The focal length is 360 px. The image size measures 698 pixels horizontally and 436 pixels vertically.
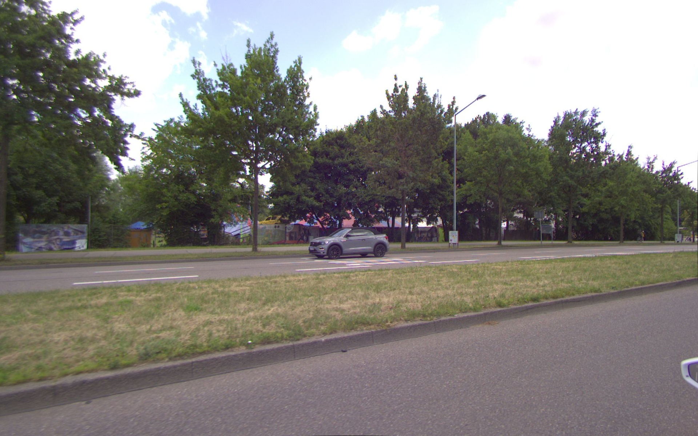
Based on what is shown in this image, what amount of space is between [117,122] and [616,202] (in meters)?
48.7

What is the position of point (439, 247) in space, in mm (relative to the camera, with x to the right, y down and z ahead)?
(5856, 1734, 23770)

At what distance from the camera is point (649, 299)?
6.86m

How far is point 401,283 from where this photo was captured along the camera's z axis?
23.7 feet

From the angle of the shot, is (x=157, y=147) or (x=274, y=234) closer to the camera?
(x=157, y=147)

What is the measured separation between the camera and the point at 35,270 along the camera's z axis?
38.9 ft

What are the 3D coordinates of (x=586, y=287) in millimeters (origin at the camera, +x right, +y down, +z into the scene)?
(4660, 1273, 7097)

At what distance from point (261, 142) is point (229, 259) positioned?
5.66 meters

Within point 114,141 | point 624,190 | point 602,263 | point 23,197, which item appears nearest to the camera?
point 602,263

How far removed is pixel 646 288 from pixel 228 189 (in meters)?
24.9

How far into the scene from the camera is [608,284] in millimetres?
7466

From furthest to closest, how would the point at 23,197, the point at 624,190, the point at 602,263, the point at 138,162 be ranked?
the point at 624,190
the point at 138,162
the point at 23,197
the point at 602,263

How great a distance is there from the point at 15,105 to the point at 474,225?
43.2 meters

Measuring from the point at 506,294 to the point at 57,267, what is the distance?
48.0 ft

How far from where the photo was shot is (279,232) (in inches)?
1326

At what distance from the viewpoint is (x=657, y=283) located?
8.41 metres

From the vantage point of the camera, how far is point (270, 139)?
1695 centimetres

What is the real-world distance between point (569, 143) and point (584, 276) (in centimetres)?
2884

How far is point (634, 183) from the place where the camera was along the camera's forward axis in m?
38.3

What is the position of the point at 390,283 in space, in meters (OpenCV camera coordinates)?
(0.74, 1.16, 6.79)

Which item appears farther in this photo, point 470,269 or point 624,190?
point 624,190

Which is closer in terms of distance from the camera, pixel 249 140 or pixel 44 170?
pixel 249 140

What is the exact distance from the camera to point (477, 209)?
4245 cm
